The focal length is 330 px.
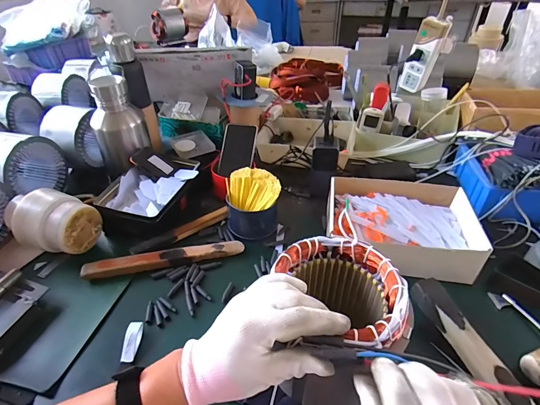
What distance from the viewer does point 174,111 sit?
0.94 m

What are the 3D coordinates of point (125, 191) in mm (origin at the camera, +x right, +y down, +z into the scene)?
(-315, -23, 688)

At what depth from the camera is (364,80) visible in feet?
2.92

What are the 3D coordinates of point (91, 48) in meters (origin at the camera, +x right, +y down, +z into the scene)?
(-0.802, -0.689, 1.412)

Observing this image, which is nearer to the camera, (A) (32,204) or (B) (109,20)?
(A) (32,204)

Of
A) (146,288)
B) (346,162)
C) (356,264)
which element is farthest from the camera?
(346,162)

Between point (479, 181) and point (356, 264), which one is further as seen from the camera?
point (479, 181)

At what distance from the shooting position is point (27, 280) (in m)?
0.51

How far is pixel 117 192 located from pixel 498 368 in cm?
69.0

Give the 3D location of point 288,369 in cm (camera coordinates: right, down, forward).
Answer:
(1.5, 14.1, 27.7)

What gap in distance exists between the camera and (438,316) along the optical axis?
465mm

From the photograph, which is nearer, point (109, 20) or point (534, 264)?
point (534, 264)

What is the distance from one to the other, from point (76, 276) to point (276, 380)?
450mm

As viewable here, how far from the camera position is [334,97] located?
129.5 cm

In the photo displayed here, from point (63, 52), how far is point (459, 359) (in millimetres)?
1624

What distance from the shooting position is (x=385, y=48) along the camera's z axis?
4.063ft

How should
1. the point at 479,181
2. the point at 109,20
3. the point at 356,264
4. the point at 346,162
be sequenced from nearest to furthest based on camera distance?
1. the point at 356,264
2. the point at 479,181
3. the point at 346,162
4. the point at 109,20

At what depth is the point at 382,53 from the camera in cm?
123.6

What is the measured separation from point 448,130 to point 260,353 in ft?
2.58

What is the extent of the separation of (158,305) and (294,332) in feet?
1.03

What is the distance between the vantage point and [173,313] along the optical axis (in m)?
0.51

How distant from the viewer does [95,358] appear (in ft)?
1.46

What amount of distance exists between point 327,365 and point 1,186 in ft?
2.24
